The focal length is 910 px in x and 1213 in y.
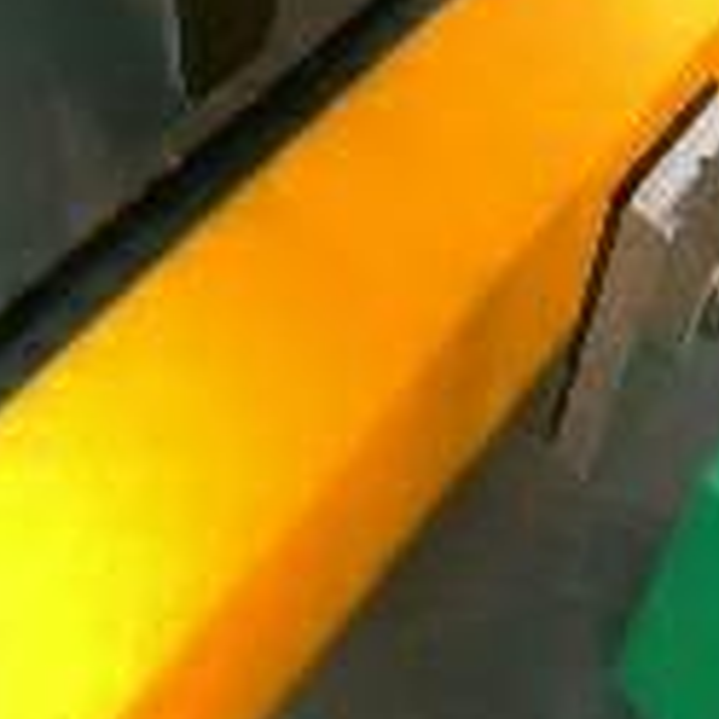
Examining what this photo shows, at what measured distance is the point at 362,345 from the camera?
4.94 inches

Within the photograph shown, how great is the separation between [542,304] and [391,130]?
1.33 inches

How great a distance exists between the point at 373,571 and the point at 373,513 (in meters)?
0.01

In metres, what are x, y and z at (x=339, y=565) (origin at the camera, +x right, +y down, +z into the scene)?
(-0.003, 0.023, 0.132)

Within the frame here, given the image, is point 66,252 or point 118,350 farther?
point 66,252

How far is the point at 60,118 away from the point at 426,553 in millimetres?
90

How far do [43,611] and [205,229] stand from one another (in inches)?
1.95

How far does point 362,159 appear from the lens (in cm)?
14.3

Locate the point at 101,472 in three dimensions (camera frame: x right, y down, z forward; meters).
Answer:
(-0.033, 0.011, 0.114)

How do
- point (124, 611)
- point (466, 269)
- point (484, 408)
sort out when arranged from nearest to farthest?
point (124, 611) < point (466, 269) < point (484, 408)

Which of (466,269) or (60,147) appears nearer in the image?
(466,269)

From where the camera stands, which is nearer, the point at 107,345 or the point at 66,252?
the point at 107,345

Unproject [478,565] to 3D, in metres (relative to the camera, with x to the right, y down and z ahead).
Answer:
(0.020, 0.026, 0.151)

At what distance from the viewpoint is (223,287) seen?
12.9 centimetres

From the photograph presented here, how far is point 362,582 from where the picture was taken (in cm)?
14.4

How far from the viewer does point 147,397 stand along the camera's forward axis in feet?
0.39

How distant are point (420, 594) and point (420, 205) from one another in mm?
47

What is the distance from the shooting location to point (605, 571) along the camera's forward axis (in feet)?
0.50

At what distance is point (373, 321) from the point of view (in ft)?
0.42

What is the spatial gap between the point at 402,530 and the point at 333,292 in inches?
1.41

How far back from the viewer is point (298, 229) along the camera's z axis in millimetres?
135

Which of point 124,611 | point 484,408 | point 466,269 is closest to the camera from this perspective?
point 124,611

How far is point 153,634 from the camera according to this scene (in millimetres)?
104
